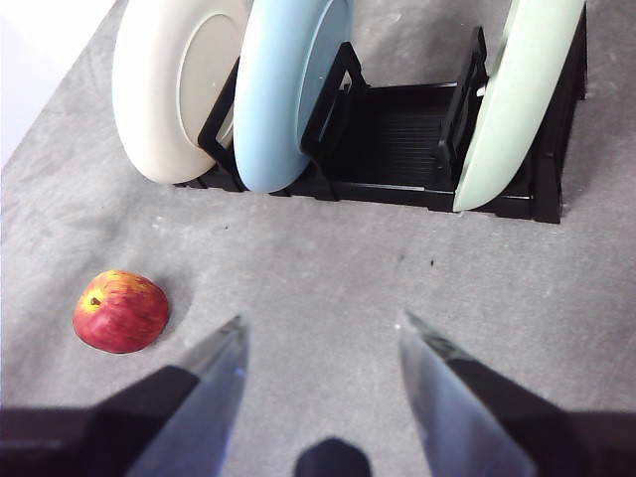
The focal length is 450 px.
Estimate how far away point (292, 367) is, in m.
0.346
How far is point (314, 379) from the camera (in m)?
0.334
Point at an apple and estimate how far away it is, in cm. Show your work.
Pixel: (120, 315)
Edges: (82, 294), (160, 332)
Apparent size = √((160 − 82)² + (332 − 294)²) = 87 px
Real size ≈ 7.4 cm
Distance = focal length × real size ÷ apparent size = 450 × 7.4 ÷ 87 = 38.3 cm
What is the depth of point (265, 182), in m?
0.338
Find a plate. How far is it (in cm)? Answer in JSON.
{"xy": [177, 49], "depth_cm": 36.5}
